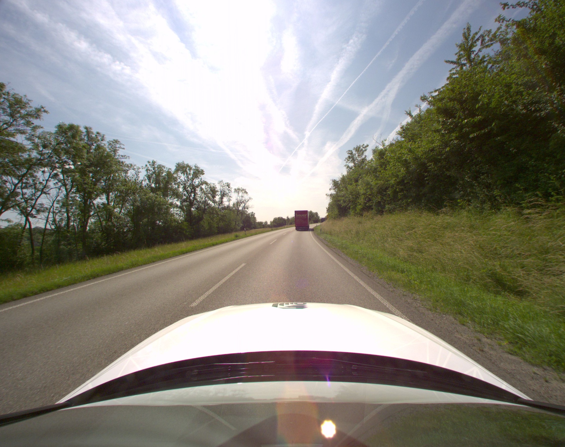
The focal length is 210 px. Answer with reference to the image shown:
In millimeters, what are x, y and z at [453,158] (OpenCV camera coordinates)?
(7181, -2711, 9090)

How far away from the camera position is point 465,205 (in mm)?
8478

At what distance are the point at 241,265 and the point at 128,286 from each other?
10.9 feet

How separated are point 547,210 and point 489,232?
1.23 metres

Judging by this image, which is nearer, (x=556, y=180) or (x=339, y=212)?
(x=556, y=180)

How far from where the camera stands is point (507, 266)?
4.56 m

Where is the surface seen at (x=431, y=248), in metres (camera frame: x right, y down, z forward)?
(4.23, 0.76, 6.18)

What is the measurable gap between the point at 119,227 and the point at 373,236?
3335 cm

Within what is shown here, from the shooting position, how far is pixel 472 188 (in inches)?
329

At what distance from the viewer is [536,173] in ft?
20.3

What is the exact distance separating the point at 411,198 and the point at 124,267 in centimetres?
1478

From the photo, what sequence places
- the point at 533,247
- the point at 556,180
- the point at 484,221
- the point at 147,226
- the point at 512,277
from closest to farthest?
the point at 512,277, the point at 533,247, the point at 556,180, the point at 484,221, the point at 147,226

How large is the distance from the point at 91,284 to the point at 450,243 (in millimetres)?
10633

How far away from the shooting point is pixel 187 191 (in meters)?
58.8

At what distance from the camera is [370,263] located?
764cm

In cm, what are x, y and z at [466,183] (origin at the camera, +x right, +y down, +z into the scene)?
(741, -157, 869)

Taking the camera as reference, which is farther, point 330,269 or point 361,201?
point 361,201

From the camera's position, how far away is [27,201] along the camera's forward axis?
18167mm

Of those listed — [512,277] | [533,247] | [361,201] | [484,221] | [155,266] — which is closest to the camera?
[512,277]

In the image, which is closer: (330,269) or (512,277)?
(512,277)

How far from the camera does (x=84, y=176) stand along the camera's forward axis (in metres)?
24.0

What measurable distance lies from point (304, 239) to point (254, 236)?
944 cm

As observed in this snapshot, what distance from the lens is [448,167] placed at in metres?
9.98
